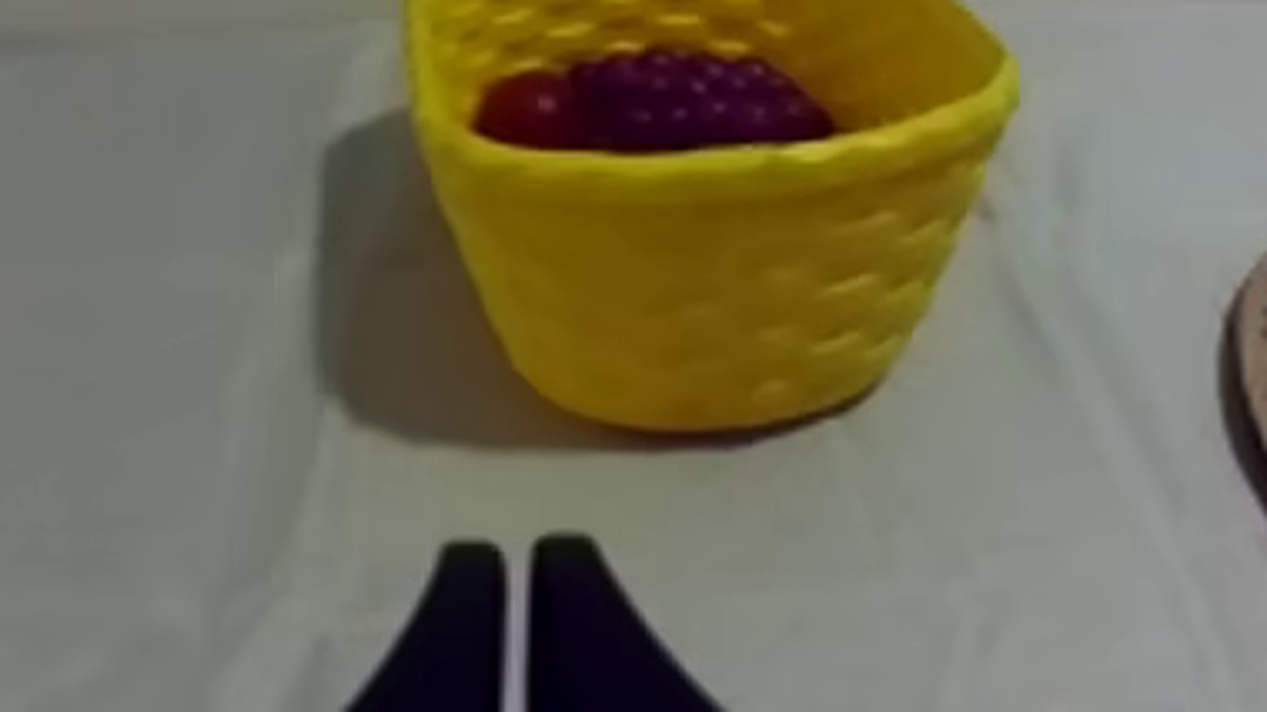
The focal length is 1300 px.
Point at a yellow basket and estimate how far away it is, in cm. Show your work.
Pixel: (717, 279)
Endpoints: (422, 158), (987, 158)
Span in pixels = 987 - 422 = 565 px
True span: about 17.0 cm
Distance from the camera = focal length * true span / span in pixels = 1300 * 17.0 / 565 = 39.1 cm
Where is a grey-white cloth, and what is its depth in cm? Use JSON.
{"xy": [31, 479], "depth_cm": 43.9}
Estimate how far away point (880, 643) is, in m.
0.34
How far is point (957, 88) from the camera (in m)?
0.41
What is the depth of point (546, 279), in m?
0.39
